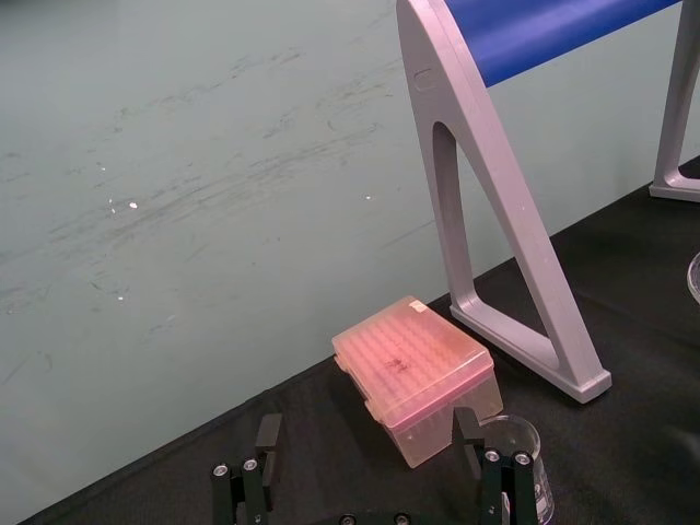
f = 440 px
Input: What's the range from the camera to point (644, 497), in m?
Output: 0.203
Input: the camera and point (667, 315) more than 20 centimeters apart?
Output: Yes.
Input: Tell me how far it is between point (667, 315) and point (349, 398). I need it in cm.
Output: 24.8
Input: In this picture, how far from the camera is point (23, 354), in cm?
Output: 63.4
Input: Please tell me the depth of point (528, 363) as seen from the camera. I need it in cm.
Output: 30.3
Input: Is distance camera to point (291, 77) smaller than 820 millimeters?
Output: Yes.
